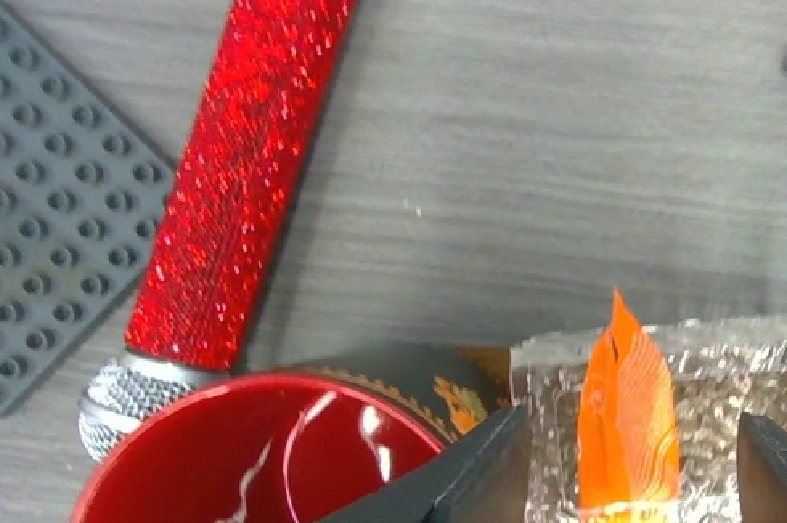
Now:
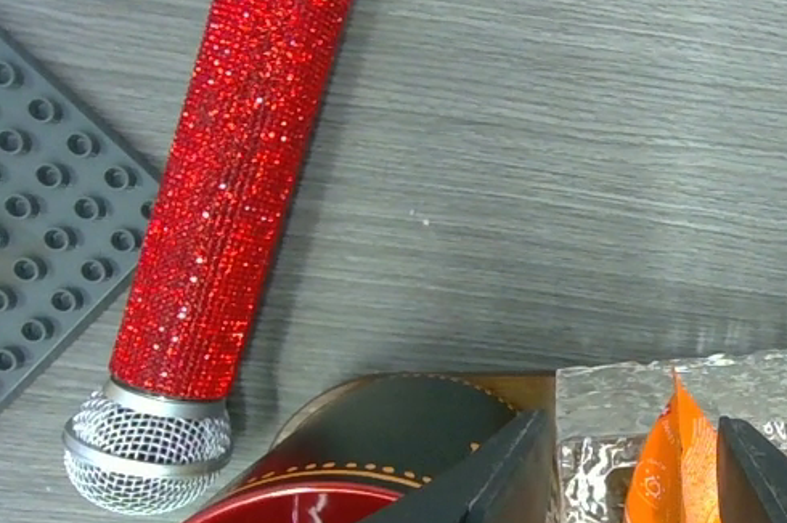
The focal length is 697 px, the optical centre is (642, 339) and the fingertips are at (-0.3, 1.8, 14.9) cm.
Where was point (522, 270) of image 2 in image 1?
[508, 255]
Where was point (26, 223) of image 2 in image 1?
[63, 216]
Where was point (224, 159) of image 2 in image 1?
[232, 148]
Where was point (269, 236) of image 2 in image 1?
[273, 223]
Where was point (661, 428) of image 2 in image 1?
[603, 344]
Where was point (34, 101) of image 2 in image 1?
[77, 109]
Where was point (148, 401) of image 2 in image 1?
[156, 366]
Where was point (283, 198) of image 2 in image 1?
[287, 188]
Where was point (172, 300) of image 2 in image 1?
[183, 277]
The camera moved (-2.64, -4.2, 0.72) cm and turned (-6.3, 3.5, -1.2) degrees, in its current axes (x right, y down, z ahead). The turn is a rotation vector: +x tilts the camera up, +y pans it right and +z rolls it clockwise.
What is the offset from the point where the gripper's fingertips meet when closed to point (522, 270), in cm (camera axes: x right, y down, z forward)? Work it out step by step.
Same point in image 1: (508, 255)
Lens distortion: small
With the camera's turn undone = (508, 255) rotated by (6.3, -3.5, 1.2) degrees = (463, 171)
Parallax in y = 171 - 270 = -99 px
Pixels from centre = 171 - 339 = -168 px
Depth = (focal length * move down - pixels from centre * move ahead) / parallax = (697 * (-4.2) - (-168) * 0.72) / (-99) = (-2927.4 - (-120.96)) / (-99) = -2806.44 / (-99) = 28.3 cm
Right of the camera = (x - centre x) * depth / focal length = (522 - 642) * 28.3 / 697 = -4.9 cm
Down from the camera = (y - centre y) * depth / focal length = (270 - 339) * 28.3 / 697 = -2.8 cm
Offset = (right, down, depth) - fingertips = (-4.9, -2.8, 28.3) - (-0.3, 1.8, 14.9) = (-4.6, -4.6, 13.4) cm
Would closing now pinch that exact spot? no
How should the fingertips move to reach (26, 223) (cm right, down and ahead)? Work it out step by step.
Same point in image 1: (63, 216)
Lens distortion: small
With the camera's turn undone = (63, 216) rotated by (6.3, -3.5, 1.2) degrees = (-27, 112)
Parallax in y = 112 - 223 = -111 px
Pixels from centre = 112 - 339 = -227 px
Depth = (focal length * move down - pixels from centre * move ahead) / parallax = (697 * (-4.2) - (-227) * 0.72) / (-111) = (-2927.4 - (-163.44)) / (-111) = -2763.96 / (-111) = 24.9 cm
Right of the camera ≈ -22.3 cm
Down from the camera ≈ -4.2 cm
Offset = (right, down, depth) - fingertips = (-22.3, -4.2, 24.9) - (-0.3, 1.8, 14.9) = (-22.0, -6.0, 10.0) cm
Would closing now pinch that exact spot? no
